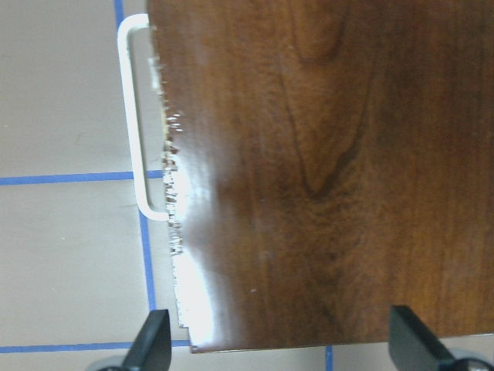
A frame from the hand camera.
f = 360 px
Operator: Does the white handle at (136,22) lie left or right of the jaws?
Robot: Left
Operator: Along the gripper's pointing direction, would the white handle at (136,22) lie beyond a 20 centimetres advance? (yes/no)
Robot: No
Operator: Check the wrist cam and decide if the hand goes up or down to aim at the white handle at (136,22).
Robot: Up
